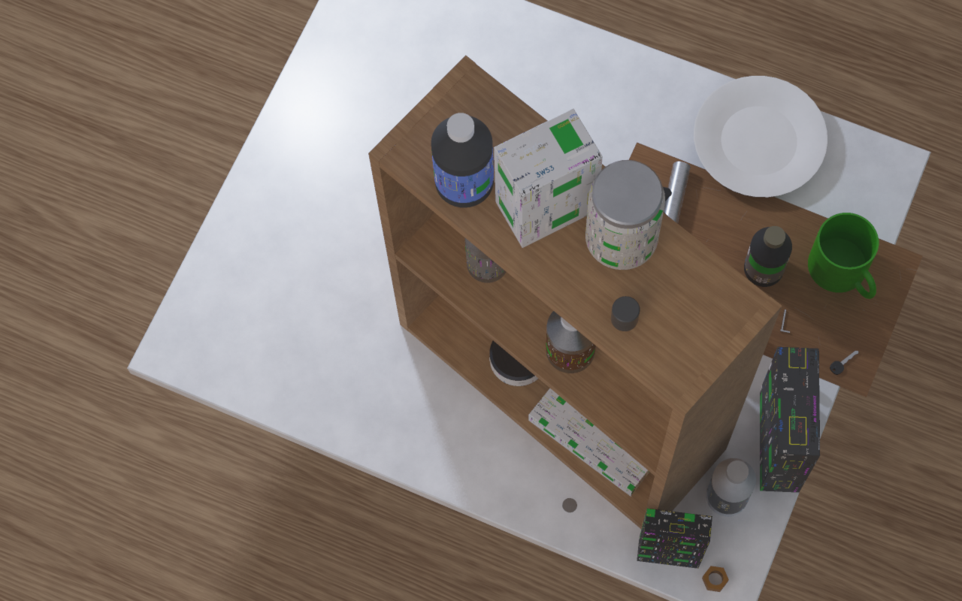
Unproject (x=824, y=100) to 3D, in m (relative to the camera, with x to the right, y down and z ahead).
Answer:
(0.677, -0.395, 3.684)

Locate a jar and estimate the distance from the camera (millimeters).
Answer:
(624, 214), 2044 millimeters

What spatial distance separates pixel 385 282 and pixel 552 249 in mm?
693

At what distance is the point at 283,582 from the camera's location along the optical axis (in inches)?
133.01

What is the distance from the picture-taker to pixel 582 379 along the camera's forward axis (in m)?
2.44

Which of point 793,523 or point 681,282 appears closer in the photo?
point 681,282

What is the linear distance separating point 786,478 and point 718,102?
62.3cm

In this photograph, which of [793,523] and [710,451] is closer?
[710,451]

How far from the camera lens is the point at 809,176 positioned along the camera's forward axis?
2854 millimetres

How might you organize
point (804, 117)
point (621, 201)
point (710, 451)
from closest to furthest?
1. point (621, 201)
2. point (710, 451)
3. point (804, 117)

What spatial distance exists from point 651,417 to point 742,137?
65.2 cm

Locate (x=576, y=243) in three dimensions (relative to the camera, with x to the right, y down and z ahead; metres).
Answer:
(0.112, -0.067, 2.180)

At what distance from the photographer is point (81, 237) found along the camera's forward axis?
3.62 metres

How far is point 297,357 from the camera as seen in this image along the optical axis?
279.3cm

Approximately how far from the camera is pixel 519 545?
339.3 centimetres

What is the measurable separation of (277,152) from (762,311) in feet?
3.36

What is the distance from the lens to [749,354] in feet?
7.24

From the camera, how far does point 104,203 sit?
3.64m
